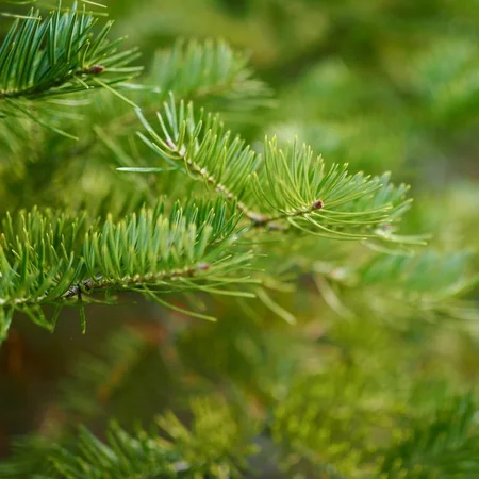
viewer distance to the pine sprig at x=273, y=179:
34.5 cm
